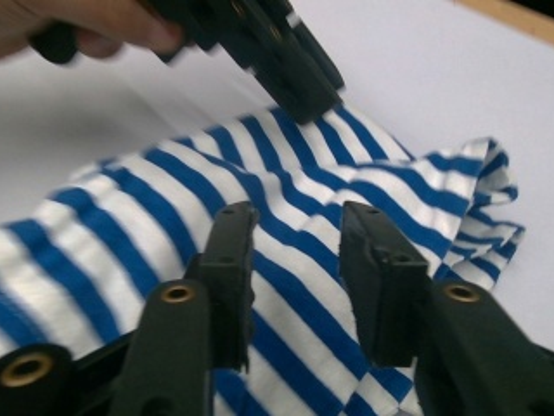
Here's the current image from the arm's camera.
1. Now determine: pixel (28, 44) or pixel (177, 30), which is farther from the camera? Return JSON.
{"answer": "pixel (28, 44)"}
2. farther from camera: pixel (319, 264) than pixel (527, 61)? Return JSON.
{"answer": false}
3. What's farther from the viewpoint: pixel (343, 45) or pixel (296, 397)? Return JSON.
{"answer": "pixel (343, 45)"}
